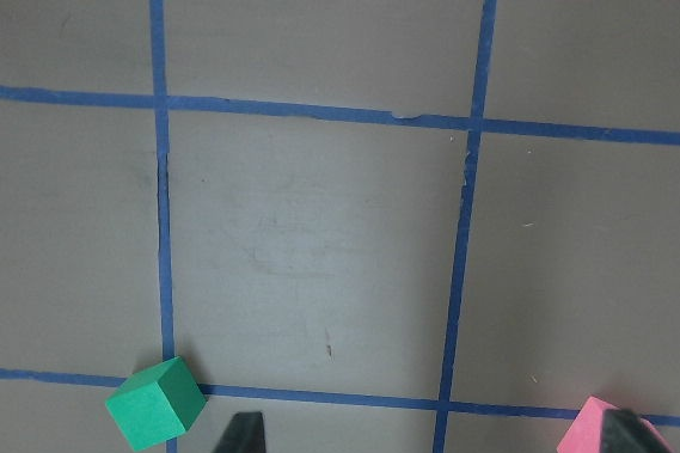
the pink cube located at (584, 445) left-right offset from the gripper axis	Right: 13.9 centimetres.
the pink cube located at (584, 445) vertical offset from gripper line, gripper frame	Down: 15.0 centimetres.
left or right from the gripper to the green cube located at (153, 403)	Left.
